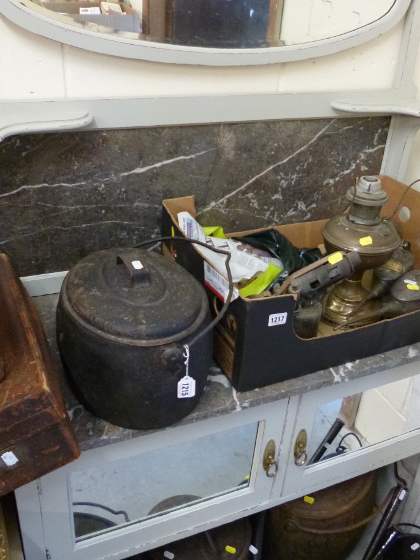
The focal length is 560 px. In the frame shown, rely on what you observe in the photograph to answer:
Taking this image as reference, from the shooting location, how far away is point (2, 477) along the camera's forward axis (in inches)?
34.5

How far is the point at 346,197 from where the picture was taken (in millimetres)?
1374

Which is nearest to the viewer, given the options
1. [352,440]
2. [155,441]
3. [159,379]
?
[159,379]

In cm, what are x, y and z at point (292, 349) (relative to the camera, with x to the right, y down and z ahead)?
(16, 14, 109)

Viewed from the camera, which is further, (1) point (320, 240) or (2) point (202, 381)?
(1) point (320, 240)

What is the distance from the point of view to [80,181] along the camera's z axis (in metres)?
1.23

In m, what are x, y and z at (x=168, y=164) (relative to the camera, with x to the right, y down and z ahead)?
(-0.09, -0.26, 1.28)

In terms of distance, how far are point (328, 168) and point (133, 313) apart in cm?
77

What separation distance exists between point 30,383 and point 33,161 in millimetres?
519

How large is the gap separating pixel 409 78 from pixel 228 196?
0.57 m

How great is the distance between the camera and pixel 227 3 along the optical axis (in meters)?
1.15

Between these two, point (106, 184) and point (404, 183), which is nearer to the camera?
point (106, 184)

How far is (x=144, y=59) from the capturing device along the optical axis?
1.14 meters

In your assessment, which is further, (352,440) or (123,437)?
(352,440)

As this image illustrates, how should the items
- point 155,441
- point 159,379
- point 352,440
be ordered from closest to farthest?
point 159,379 < point 155,441 < point 352,440

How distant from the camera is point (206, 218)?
4.55 feet

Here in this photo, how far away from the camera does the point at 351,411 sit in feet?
4.65

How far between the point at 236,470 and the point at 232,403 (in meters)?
0.32

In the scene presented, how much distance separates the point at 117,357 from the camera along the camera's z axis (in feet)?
2.99

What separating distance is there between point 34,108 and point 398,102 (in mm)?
882

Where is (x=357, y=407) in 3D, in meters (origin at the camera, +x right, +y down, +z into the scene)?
(0.38, 0.33, 1.40)

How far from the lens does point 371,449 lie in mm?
1450

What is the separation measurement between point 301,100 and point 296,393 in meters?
0.69
